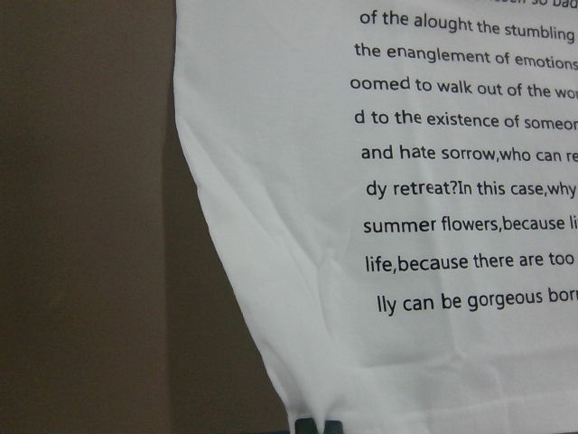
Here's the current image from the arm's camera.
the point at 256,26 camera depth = 25.7cm.
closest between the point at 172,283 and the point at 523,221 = The point at 172,283.
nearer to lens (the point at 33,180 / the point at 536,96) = The point at 33,180.
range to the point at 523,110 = 28.1cm.
